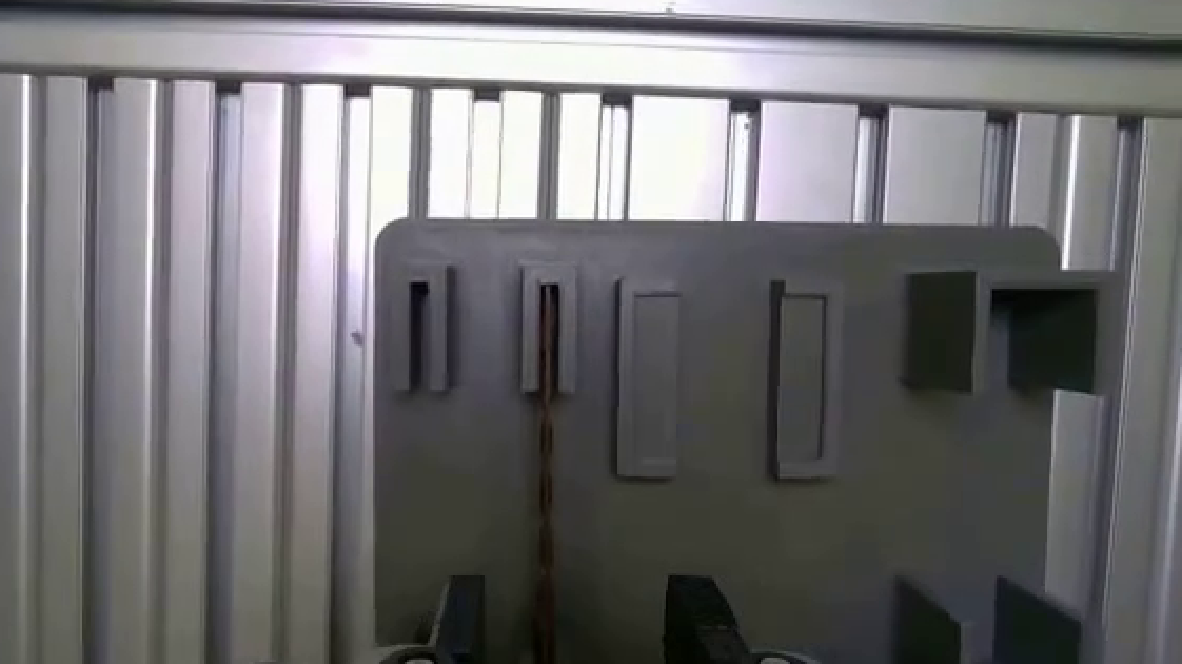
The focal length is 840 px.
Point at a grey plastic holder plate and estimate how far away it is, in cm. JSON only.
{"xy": [744, 439], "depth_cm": 25.1}
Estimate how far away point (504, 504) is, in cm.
25.3
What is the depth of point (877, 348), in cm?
24.9
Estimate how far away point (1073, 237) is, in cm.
25.5
